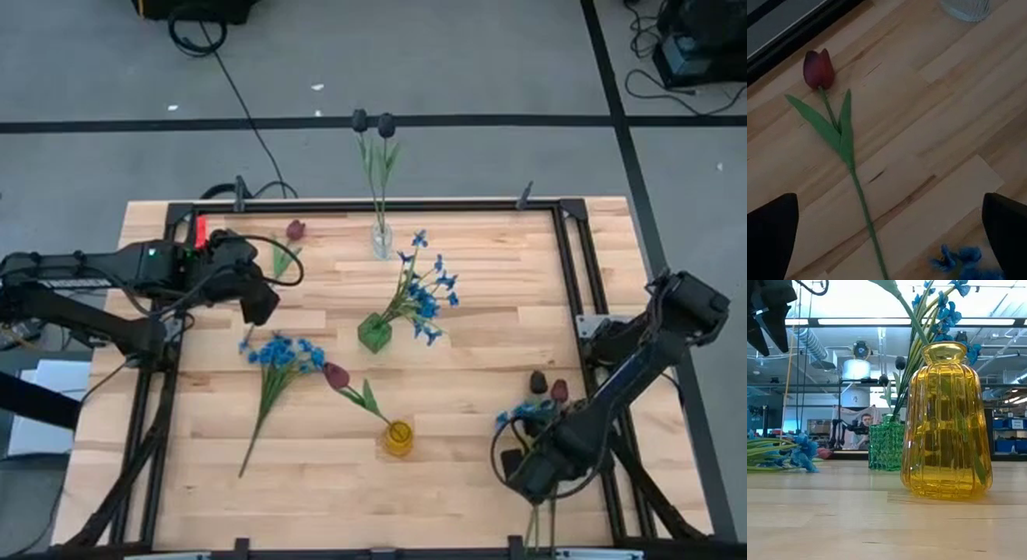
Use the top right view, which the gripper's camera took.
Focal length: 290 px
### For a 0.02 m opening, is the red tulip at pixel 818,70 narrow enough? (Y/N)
N

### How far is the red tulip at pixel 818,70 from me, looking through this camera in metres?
0.344

